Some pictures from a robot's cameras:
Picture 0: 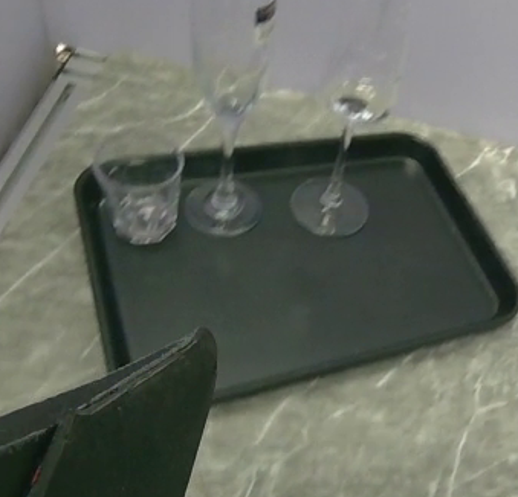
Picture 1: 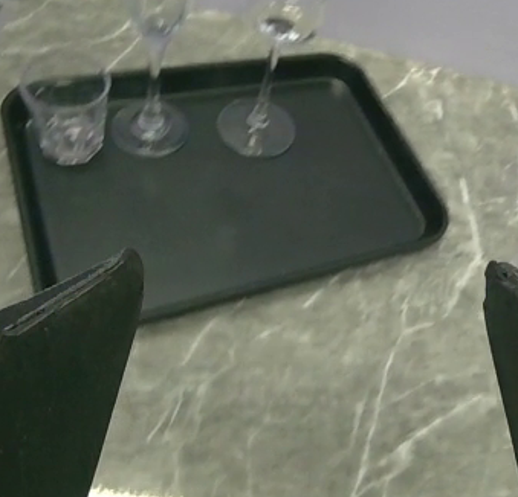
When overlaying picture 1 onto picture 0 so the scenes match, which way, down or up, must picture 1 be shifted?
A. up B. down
B
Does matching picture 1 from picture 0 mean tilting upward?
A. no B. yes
A
